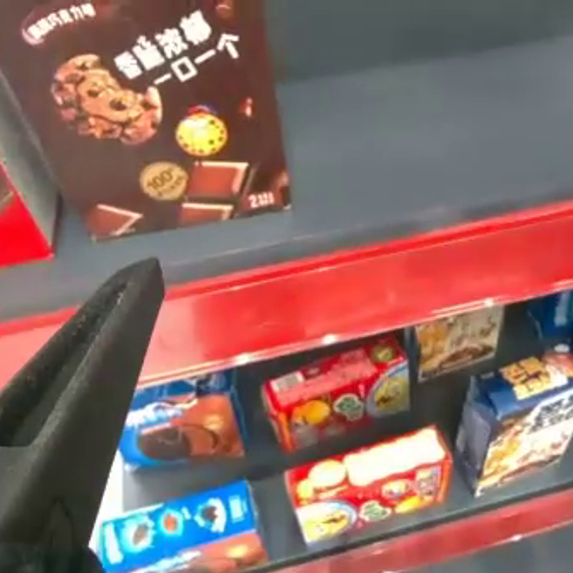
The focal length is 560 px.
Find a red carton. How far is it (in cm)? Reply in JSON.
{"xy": [378, 481], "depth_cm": 48.9}
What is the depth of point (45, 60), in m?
0.18
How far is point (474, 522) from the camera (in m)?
0.54
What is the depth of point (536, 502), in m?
0.55
